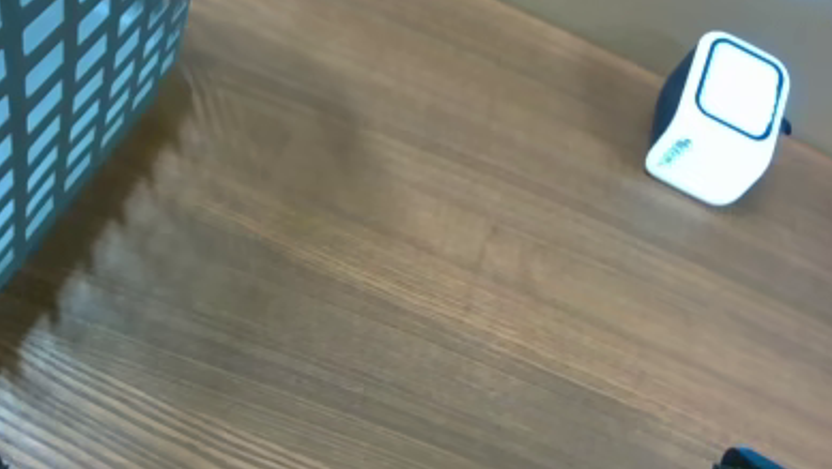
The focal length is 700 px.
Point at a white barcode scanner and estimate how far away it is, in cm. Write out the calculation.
Position in the image: (721, 99)
Endpoints: (683, 191), (755, 48)
Size in pixels = sqrt((755 - 683)**2 + (191 - 48)**2) = 160 px
True size ~ 13.9 cm
Depth = focal length * true size / size in pixels = 700 * 13.9 / 160 = 60.8 cm
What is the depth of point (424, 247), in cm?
49.4
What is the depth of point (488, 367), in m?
0.454
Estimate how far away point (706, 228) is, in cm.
59.2
